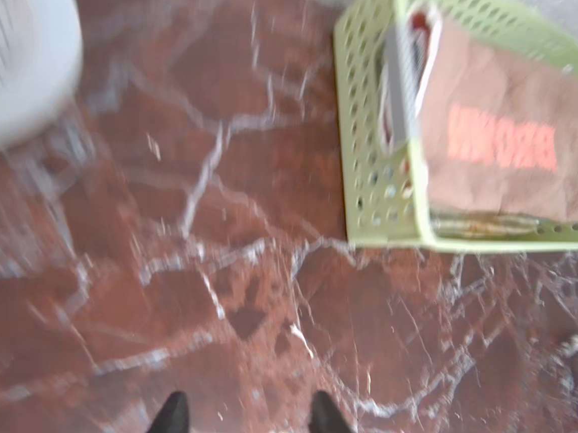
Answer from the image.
How far is the point at (81,251) from me, looking through this camera, in meters? Answer: 0.184 m
Tell me the distance from the camera to the point at (139,416). Use meters. Answer: 0.188 m
In three-dimensional space, how far apart are the point at (172,323) and the point at (54,123), in meters? Answer: 0.134 m
Quick one: the point at (54,123) or the point at (25,390), which is farther out from the camera? Answer: the point at (54,123)
What is the depth separation between the point at (172,323) and the point at (404,158), the farther of the two, in meters? Answer: 0.034 m
please estimate depth for the point at (423,49)
Use meters. Answer: 0.242 m
Checking: how far is the point at (404,158) from the point at (139,416), in meters? Answer: 0.226 m
